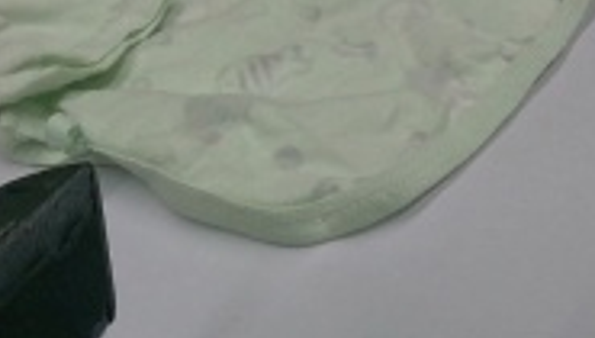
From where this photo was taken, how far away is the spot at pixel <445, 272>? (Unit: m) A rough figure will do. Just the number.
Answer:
0.17
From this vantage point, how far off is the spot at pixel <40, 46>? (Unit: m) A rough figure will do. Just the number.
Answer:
0.28
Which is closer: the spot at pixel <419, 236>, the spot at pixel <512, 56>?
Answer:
spot at pixel <419, 236>
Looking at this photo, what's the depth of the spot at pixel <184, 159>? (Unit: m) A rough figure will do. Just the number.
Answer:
0.20
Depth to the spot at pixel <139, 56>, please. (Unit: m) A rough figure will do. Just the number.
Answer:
0.27
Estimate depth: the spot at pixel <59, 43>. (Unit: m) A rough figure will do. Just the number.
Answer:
0.28
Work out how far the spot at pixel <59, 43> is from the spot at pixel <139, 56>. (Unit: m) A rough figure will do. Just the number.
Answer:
0.03
